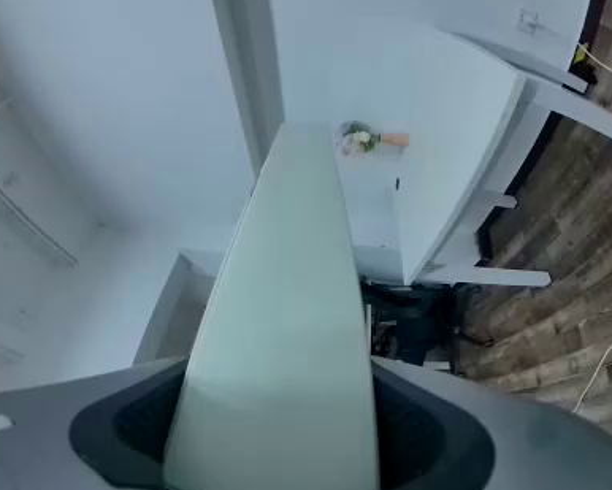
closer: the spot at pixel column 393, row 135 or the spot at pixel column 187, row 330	spot at pixel column 393, row 135
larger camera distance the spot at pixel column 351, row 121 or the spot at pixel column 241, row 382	spot at pixel column 351, row 121
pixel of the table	column 457, row 129
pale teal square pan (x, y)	Pale teal square pan not visible.
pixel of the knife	No knife in this image.
